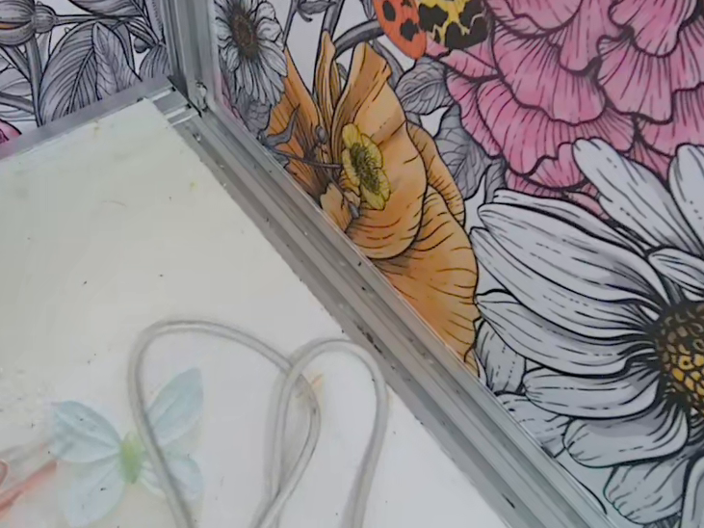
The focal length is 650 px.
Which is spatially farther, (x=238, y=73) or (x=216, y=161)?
(x=238, y=73)

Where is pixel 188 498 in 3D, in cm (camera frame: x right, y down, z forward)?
(-10.2, 13.5, 38.0)

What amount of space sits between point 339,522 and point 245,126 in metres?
0.392

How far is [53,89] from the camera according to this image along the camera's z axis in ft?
1.887

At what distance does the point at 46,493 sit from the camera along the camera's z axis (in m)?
0.373

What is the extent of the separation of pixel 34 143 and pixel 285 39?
0.252 meters

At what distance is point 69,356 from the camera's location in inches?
16.87

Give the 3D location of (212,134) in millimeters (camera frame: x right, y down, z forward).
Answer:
(-134, -111, 599)

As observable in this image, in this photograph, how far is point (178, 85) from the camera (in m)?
0.647

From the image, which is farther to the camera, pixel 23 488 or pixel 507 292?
pixel 507 292

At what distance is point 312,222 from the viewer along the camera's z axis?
0.579 m

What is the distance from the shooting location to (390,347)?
18.93 inches

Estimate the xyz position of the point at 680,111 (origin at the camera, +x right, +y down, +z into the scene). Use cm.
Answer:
(13.6, -5.9, 29.3)

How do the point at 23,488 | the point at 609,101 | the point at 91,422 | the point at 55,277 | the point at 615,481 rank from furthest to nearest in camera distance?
the point at 55,277, the point at 615,481, the point at 91,422, the point at 23,488, the point at 609,101

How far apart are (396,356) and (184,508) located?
181 mm

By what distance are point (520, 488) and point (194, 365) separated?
0.230 metres

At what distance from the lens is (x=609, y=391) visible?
0.399 m

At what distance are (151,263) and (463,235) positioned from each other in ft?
0.756

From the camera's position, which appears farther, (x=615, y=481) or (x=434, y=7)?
(x=615, y=481)

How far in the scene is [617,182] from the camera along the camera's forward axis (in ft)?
1.093

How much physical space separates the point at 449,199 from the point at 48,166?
338mm

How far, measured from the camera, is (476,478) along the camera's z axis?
16.11 inches

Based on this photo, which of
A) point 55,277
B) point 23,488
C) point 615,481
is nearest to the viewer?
point 23,488
